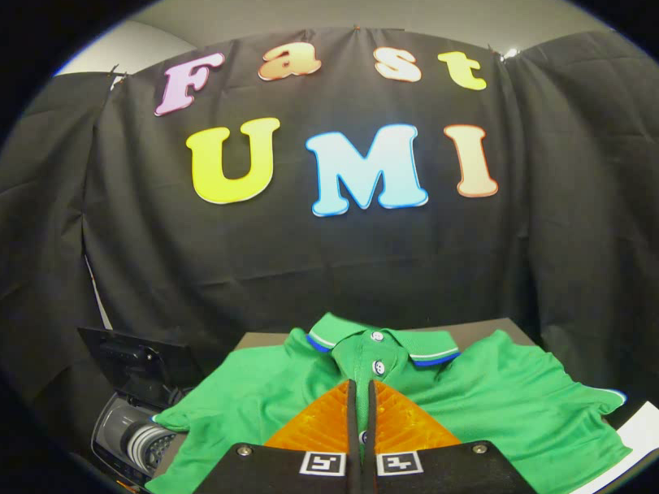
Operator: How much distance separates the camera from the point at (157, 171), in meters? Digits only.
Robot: 0.732
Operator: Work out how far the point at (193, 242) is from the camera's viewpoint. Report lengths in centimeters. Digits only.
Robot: 79.0
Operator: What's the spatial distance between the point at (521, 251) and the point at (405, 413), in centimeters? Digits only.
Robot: 93.5
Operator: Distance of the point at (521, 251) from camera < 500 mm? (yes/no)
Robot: no
